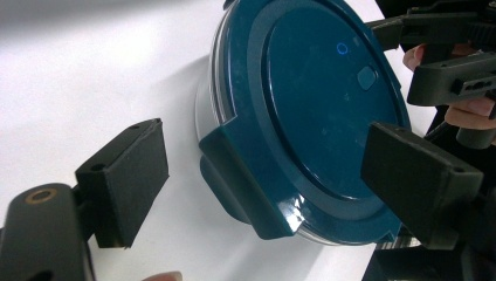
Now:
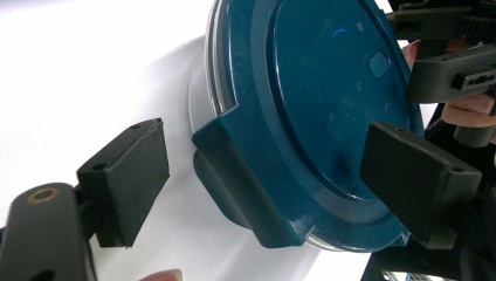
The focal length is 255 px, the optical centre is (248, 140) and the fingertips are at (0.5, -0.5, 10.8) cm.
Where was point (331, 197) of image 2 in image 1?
[322, 195]
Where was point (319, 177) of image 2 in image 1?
[311, 178]
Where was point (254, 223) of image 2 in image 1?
[252, 217]
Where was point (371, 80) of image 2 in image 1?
[358, 91]
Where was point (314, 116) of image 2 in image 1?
[304, 126]
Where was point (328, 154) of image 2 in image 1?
[318, 159]
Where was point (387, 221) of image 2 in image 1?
[377, 219]
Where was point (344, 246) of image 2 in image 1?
[335, 239]
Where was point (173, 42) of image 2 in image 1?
[181, 62]
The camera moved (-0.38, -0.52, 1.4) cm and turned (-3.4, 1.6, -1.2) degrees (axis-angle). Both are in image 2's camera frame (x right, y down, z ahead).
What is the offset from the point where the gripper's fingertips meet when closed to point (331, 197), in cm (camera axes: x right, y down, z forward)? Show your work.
Match in image 1: (322, 195)
Lens distortion: small
With the camera's turn undone = (322, 195) rotated by (3.4, -1.6, 1.2) degrees = (313, 180)
Parallax in x = 313 - 331 = -18 px
Pixels from centre = 313 - 248 = 65 px
Depth = (focal length * move right - pixels from centre * move ahead) / parallax = (255 * (-0.38) - 65 * 1.4) / (-18) = (-96.9 - 91) / (-18) = -187.9 / (-18) = 10.4 cm
Right of the camera = (x - centre x) * depth / focal length = (331 - 248) * 10.4 / 255 = 3.4 cm
Down from the camera = (y - centre y) * depth / focal length = (197 - 140) * 10.4 / 255 = 2.3 cm
Offset = (right, down, depth) - fingertips = (3.4, 2.3, 10.4) - (0.5, -0.5, 10.8) = (2.9, 2.8, -0.4) cm
Between the fingers? no
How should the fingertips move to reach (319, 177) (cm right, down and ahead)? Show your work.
Match in image 1: (311, 178)
Lens distortion: small
With the camera's turn undone = (311, 178) rotated by (3.4, -1.6, 1.2) degrees = (302, 164)
Parallax in x = 302 - 319 = -17 px
Pixels from centre = 302 - 248 = 54 px
Depth = (focal length * move right - pixels from centre * move ahead) / parallax = (255 * (-0.38) - 54 * 1.4) / (-17) = (-96.9 - 75.6) / (-17) = -172.5 / (-17) = 10.1 cm
Right of the camera = (x - centre x) * depth / focal length = (319 - 248) * 10.1 / 255 = 2.8 cm
Down from the camera = (y - centre y) * depth / focal length = (177 - 140) * 10.1 / 255 = 1.5 cm
Offset = (right, down, depth) - fingertips = (2.8, 1.5, 10.1) - (0.5, -0.5, 10.8) = (2.3, 2.0, -0.7) cm
Between the fingers? maybe
